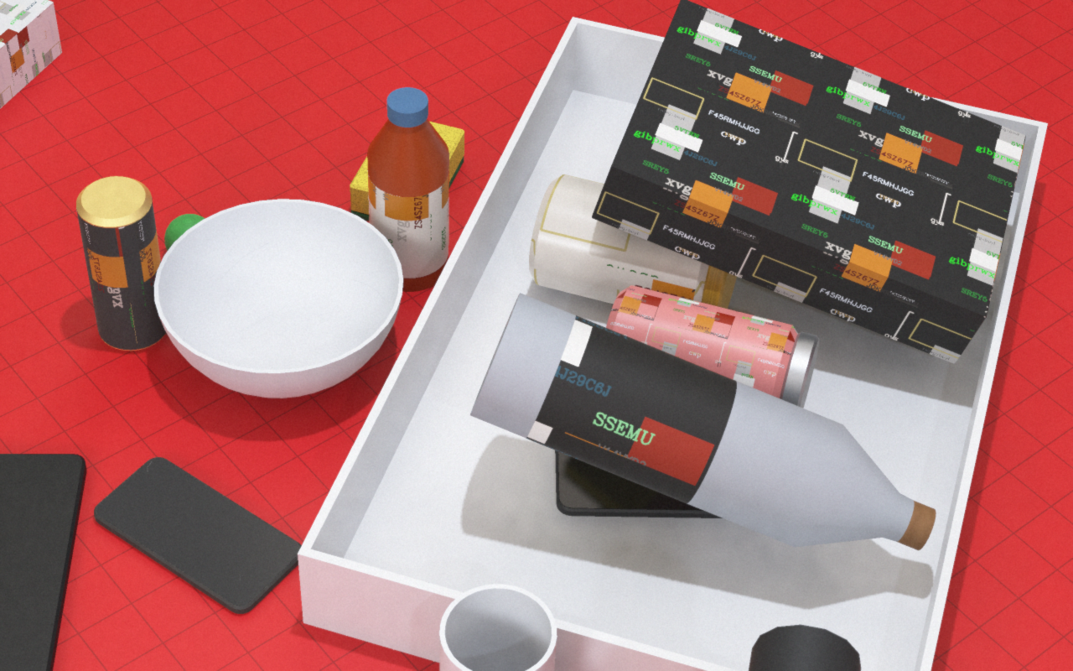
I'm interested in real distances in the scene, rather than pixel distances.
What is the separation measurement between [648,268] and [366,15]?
0.458m

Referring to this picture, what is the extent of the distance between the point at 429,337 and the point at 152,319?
20.9 cm

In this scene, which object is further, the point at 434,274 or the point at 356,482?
the point at 434,274

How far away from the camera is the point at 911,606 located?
132.5 cm

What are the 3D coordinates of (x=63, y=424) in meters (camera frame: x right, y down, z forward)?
(-0.342, 0.064, 1.413)

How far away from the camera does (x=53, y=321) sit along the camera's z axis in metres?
1.484

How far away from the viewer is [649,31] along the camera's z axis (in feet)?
5.778

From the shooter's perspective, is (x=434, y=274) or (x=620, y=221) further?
(x=434, y=274)

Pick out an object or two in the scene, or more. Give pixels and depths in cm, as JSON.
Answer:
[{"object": "bowl", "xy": [279, 296], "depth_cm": 150.1}]

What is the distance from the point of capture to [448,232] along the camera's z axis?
1.568 meters

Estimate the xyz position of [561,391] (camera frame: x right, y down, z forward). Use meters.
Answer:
(0.016, 0.036, 1.255)

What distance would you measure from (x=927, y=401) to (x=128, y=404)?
1.934 feet

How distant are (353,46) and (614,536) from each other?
58.4cm

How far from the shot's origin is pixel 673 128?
1.421 metres

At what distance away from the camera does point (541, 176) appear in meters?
1.615

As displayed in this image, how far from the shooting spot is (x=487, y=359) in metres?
1.470

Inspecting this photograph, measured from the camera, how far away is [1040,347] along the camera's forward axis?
1504mm

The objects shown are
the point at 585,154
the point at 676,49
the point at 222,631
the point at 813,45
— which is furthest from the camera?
the point at 813,45
